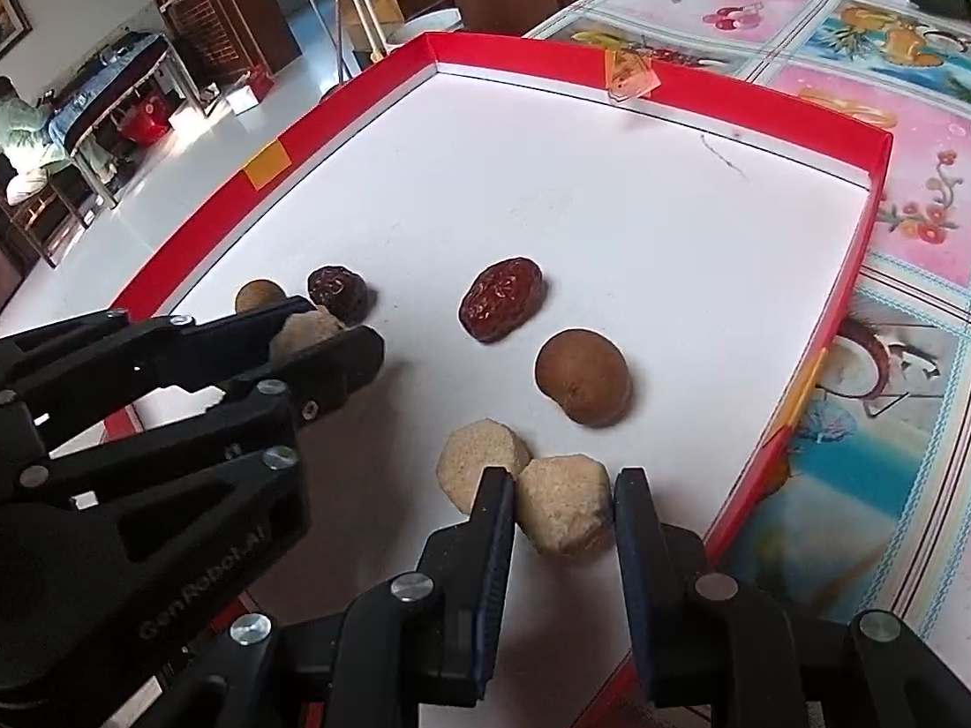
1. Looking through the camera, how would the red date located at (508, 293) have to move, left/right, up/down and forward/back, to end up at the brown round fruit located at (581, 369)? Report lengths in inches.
0.8 inches right, 0.9 inches down and 1.1 inches back
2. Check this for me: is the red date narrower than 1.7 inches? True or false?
true
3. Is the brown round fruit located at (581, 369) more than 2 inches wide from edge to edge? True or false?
false
